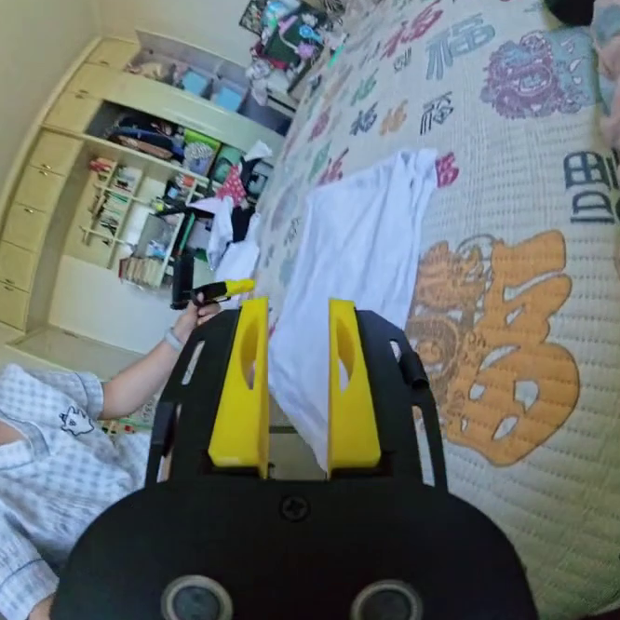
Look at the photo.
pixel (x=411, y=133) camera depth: 24.6 cm
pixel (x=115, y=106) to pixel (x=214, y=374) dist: 314.1 cm
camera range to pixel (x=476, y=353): 14.0 cm
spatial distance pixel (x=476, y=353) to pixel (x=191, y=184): 243.8 cm
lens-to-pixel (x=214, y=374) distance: 7.8 cm
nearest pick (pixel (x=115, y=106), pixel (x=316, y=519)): pixel (x=316, y=519)
